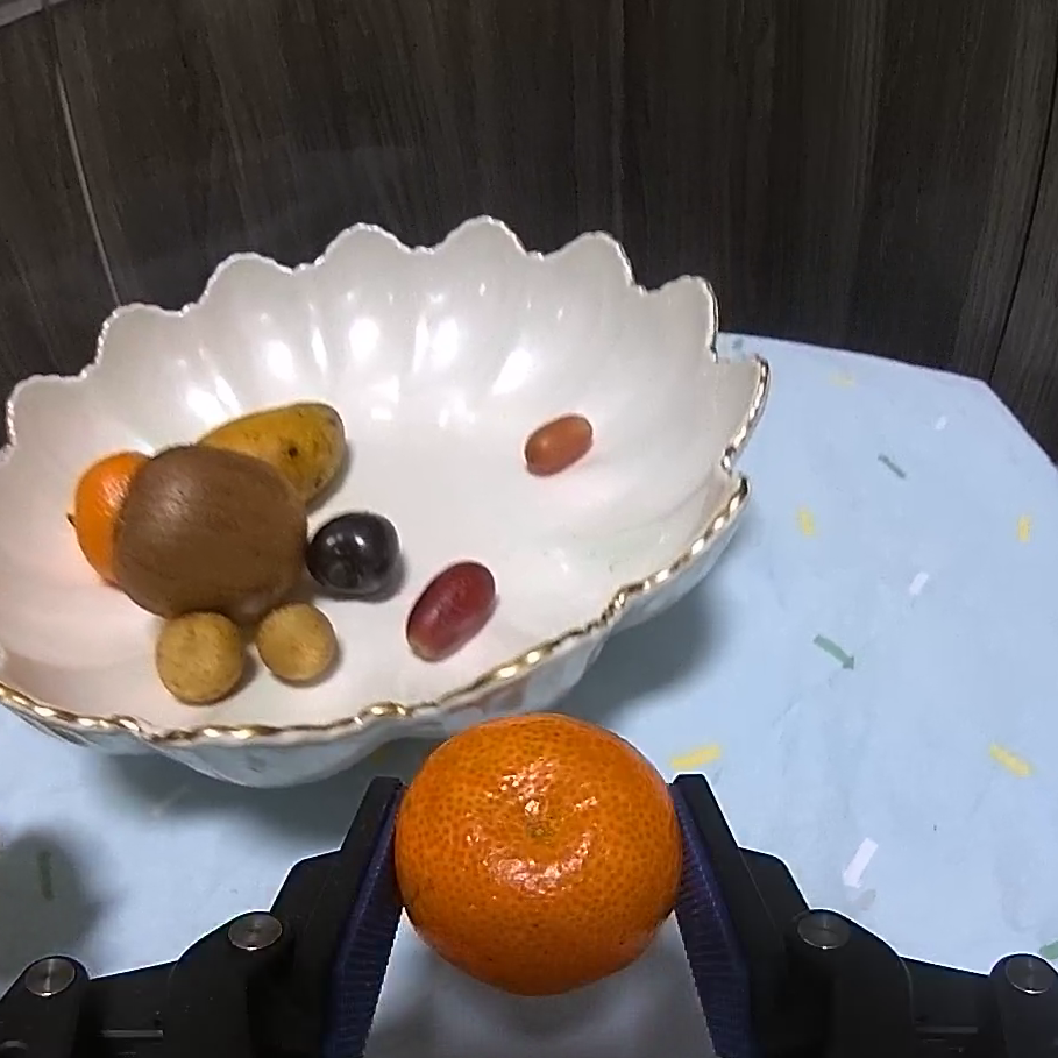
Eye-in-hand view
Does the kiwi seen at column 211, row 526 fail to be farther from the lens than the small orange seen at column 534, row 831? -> No
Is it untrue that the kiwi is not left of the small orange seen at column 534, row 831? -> Yes
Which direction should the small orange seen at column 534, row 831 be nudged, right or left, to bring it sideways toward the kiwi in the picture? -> Left
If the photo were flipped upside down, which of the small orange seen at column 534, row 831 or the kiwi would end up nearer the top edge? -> The small orange
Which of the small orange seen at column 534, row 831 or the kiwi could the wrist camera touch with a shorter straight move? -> The small orange
